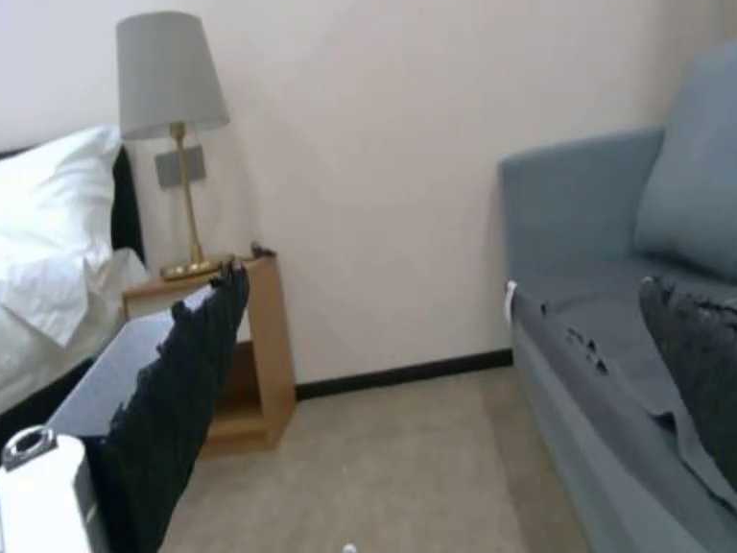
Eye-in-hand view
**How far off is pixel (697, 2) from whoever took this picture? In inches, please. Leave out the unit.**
58

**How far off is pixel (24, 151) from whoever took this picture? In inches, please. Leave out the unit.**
70

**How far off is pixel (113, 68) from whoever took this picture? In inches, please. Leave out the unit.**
69

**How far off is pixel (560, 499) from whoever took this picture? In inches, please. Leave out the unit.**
40

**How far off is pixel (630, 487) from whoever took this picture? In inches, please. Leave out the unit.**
22

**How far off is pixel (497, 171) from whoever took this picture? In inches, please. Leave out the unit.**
62

